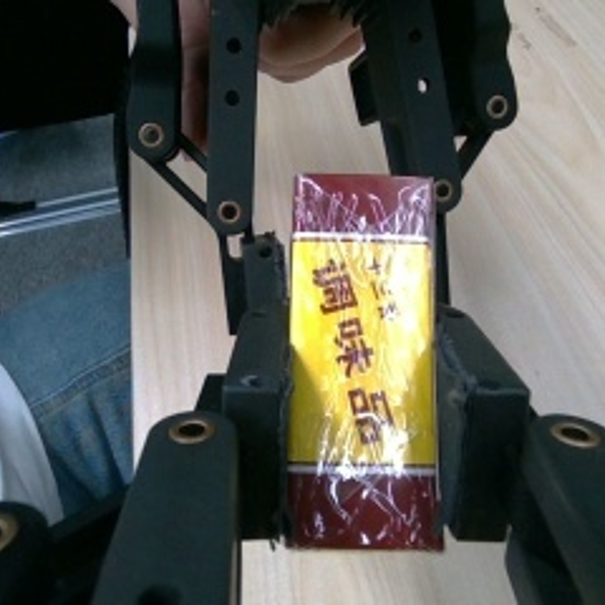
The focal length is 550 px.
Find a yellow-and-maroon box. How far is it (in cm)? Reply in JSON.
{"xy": [361, 439], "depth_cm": 8.5}
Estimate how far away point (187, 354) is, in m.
0.248
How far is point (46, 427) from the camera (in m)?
0.333
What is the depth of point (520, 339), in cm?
23.3
